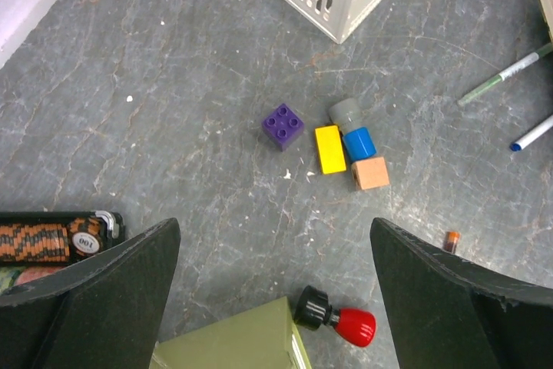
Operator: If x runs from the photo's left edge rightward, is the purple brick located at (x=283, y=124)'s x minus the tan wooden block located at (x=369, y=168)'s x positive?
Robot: no
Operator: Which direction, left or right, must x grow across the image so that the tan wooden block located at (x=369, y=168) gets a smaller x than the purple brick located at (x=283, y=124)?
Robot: left
